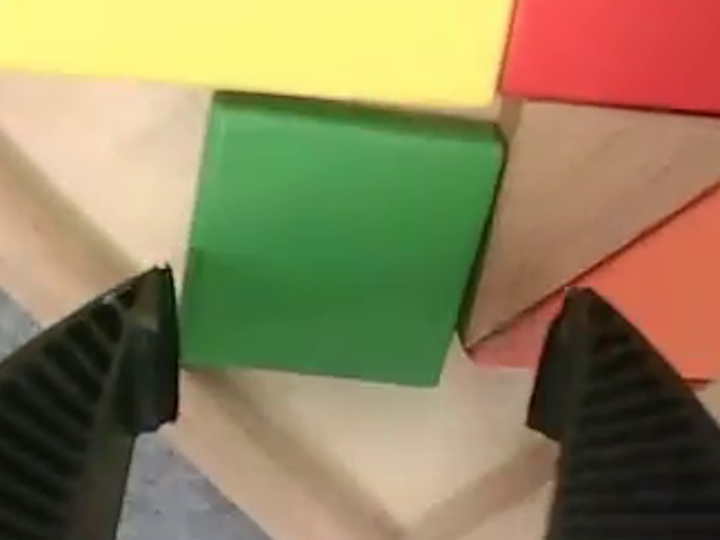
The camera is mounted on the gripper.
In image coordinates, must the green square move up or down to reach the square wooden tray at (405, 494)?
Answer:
down
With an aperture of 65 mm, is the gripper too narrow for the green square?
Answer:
No
